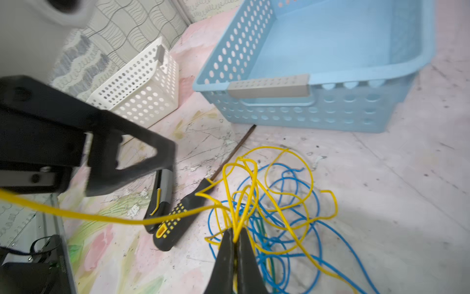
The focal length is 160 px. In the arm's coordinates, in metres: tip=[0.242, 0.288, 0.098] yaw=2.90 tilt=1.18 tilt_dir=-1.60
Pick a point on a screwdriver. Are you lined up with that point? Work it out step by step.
Screwdriver: pixel (172, 229)
Where the gripper would land if it went straight down: (272, 254)
Offset right in the image ≈ -0.108 m
Offset up in the image ≈ 0.026 m
Image right, in the arm's axes = (cos(yaw), sin(yaw)) = (cos(2.90), sin(2.90)) = (-0.971, 0.239)
Image up, in the arm's axes = (-sin(yaw), cos(yaw)) = (-0.239, -0.971)
Move = offset right × image right + offset up × image up = -0.108 × (-0.971, 0.239) + 0.026 × (-0.239, -0.971) = (0.099, -0.051) m
Goal = tip + move = (0.242, 0.288) + (0.099, -0.051) = (0.341, 0.237) m
Distance to move = √(0.099² + (-0.051)²) = 0.111 m
Lined up (within 0.02 m)? 0.111 ≥ 0.02, so no
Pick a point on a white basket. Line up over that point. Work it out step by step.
White basket: pixel (139, 93)
Where the gripper would land if it went straight down: (272, 254)
Offset right in the image ≈ -0.209 m
Offset up in the image ≈ 0.253 m
Image right, in the arm's axes = (cos(yaw), sin(yaw)) = (cos(2.90), sin(2.90)) = (-0.971, 0.239)
Image up, in the arm's axes = (-sin(yaw), cos(yaw)) = (-0.239, -0.971)
Move = offset right × image right + offset up × image up = -0.209 × (-0.971, 0.239) + 0.253 × (-0.239, -0.971) = (0.142, -0.296) m
Goal = tip + move = (0.242, 0.288) + (0.142, -0.296) = (0.384, -0.008) m
Distance to move = √(0.142² + (-0.296)²) = 0.328 m
Lined up to begin with (within 0.02 m)? 0.328 ≥ 0.02, so no
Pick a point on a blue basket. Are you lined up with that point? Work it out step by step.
Blue basket: pixel (309, 63)
Where the gripper would land if it went straight down: (272, 254)
Offset right in the image ≈ 0.092 m
Offset up in the image ≈ 0.223 m
Image right, in the arm's axes = (cos(yaw), sin(yaw)) = (cos(2.90), sin(2.90)) = (-0.971, 0.239)
Image up, in the arm's axes = (-sin(yaw), cos(yaw)) = (-0.239, -0.971)
Move = offset right × image right + offset up × image up = 0.092 × (-0.971, 0.239) + 0.223 × (-0.239, -0.971) = (-0.143, -0.195) m
Goal = tip + move = (0.242, 0.288) + (-0.143, -0.195) = (0.099, 0.093) m
Distance to move = √((-0.143)² + (-0.195)²) = 0.242 m
Lined up (within 0.02 m)? 0.242 ≥ 0.02, so no
